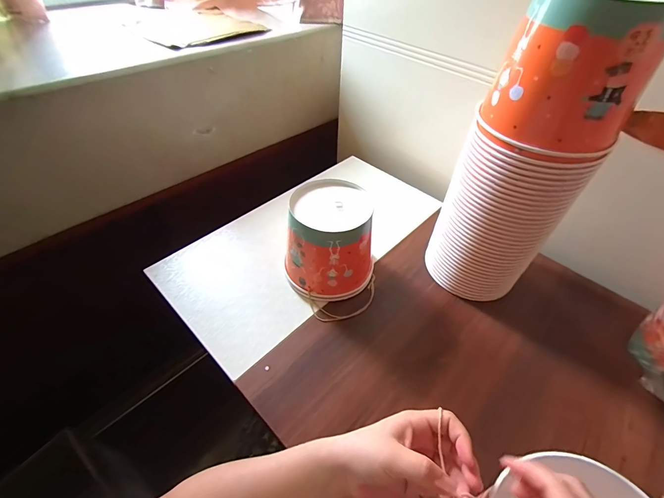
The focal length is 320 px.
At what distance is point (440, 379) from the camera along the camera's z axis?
0.459 metres

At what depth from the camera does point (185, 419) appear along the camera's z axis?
116.8 centimetres

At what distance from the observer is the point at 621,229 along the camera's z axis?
72.8cm

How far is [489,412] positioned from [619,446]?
6.35 inches

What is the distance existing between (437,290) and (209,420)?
1.072 metres

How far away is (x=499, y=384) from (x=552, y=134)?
33.8 cm

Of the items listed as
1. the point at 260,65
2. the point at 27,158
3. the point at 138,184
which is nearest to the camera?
the point at 27,158

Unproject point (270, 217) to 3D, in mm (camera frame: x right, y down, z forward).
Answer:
(-137, -69, 701)

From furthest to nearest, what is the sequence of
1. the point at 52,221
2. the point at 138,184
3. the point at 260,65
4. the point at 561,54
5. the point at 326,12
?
the point at 326,12 > the point at 260,65 > the point at 138,184 > the point at 52,221 > the point at 561,54

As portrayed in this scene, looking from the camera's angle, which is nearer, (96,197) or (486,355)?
(486,355)

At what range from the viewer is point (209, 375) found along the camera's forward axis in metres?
1.224

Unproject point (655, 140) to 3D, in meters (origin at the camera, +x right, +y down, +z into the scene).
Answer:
(0.477, -0.160, 0.467)

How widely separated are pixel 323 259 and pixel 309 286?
2.85 inches

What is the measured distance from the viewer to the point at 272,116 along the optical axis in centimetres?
100.8

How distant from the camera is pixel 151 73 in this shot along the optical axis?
1.964 ft

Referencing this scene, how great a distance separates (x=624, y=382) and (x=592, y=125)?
1.243ft

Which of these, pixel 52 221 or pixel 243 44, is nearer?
pixel 52 221

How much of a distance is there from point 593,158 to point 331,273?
368 millimetres

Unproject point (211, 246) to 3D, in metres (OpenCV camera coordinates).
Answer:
(-0.242, -0.005, 0.640)

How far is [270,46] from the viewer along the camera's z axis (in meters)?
0.877

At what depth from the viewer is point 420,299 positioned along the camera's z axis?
55.8cm

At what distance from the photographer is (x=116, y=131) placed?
56.9 cm
